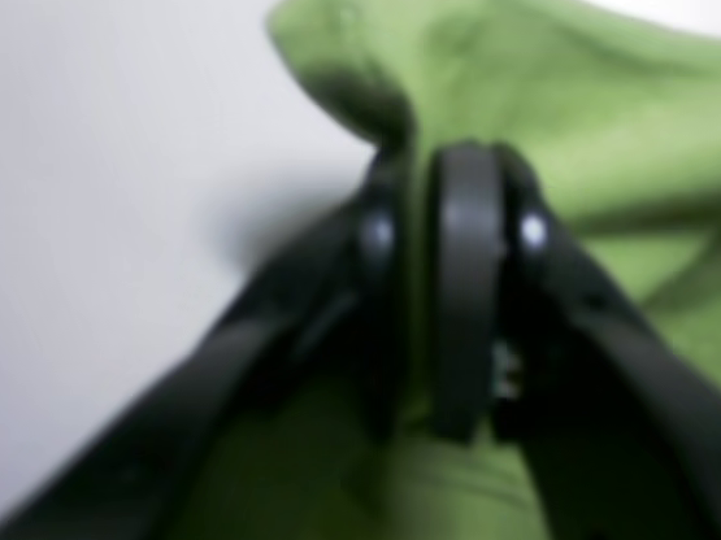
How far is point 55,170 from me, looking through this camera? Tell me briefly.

Around 191 millimetres.

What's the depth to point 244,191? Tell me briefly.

About 183 millimetres from the camera.

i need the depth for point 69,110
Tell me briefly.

Somewhere near 191 millimetres.

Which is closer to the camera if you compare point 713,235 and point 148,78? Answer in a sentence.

Point 713,235 is in front.

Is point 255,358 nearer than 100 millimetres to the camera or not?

yep

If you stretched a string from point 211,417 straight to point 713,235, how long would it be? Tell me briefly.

Roughly 128 millimetres in a straight line.

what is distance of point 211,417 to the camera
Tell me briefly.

About 70 millimetres from the camera.

